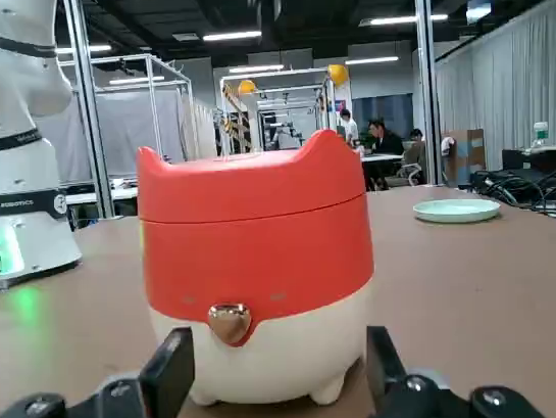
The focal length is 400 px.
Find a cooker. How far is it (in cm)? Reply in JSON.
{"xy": [284, 268], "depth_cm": 23.9}
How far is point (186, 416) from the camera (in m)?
0.29
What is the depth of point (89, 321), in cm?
48.4
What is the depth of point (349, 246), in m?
0.26
